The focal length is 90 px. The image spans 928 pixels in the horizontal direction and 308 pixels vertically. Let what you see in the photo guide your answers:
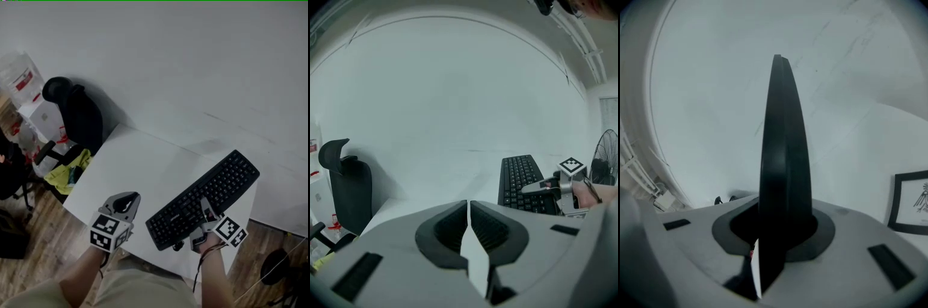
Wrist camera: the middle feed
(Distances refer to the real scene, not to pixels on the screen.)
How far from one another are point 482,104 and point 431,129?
287 mm

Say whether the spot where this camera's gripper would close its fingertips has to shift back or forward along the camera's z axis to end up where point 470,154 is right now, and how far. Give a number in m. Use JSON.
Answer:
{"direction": "forward", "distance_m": 0.363}

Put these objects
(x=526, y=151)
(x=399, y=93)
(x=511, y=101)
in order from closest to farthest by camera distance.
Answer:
(x=399, y=93), (x=511, y=101), (x=526, y=151)

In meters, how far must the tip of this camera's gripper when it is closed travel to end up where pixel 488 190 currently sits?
0.48

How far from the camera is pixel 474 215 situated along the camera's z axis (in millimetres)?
90

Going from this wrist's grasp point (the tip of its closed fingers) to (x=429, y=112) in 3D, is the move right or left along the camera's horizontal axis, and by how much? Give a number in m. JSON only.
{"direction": "left", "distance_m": 0.179}

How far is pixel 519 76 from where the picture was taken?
0.42m

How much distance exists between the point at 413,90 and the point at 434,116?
0.18 meters

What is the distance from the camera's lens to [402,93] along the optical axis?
35.5cm

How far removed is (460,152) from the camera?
462 millimetres

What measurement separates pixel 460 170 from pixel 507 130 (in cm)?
35.3

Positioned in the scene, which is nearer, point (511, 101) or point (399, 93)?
point (399, 93)

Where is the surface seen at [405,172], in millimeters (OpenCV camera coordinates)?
(-308, 97, 434)

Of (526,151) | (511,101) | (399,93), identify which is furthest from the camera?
(526,151)

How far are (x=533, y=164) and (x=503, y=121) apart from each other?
0.912 feet

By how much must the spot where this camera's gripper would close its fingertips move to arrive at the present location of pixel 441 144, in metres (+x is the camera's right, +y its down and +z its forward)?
(-0.124, -0.100, 0.331)

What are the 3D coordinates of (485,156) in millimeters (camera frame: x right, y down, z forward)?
(117, 15, 489)

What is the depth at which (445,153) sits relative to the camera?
45.1 cm

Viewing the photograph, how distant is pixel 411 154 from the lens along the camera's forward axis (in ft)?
1.39

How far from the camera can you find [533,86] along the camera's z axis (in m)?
0.45

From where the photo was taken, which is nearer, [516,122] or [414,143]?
[414,143]

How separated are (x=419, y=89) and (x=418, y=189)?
52.6 centimetres

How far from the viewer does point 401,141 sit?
401 millimetres

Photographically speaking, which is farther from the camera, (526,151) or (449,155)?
(526,151)

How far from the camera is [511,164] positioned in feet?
1.22

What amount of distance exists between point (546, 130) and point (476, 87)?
1.986 feet

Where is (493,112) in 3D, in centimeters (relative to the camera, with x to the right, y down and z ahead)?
(15.9, -22.7, 45.0)
